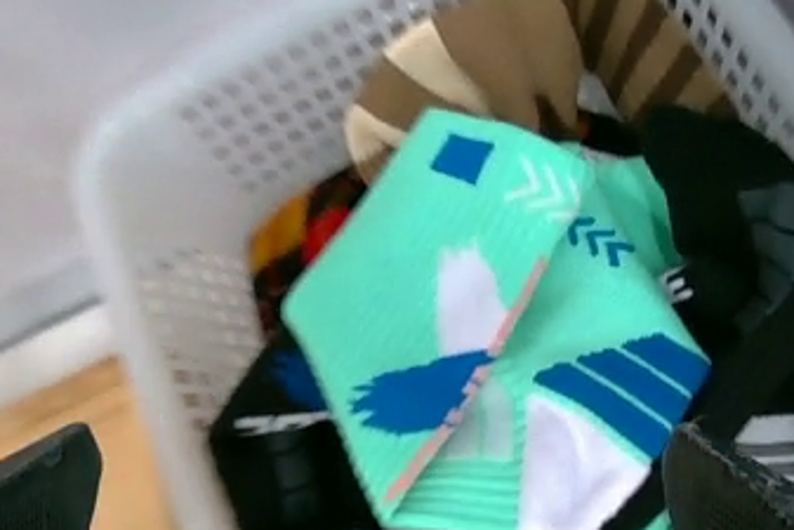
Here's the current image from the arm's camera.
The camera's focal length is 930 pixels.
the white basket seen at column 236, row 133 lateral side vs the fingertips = Left.
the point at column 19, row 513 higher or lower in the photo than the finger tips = Lower.
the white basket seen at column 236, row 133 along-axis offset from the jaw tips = 24 centimeters.
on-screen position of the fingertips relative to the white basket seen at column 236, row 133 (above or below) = Below.
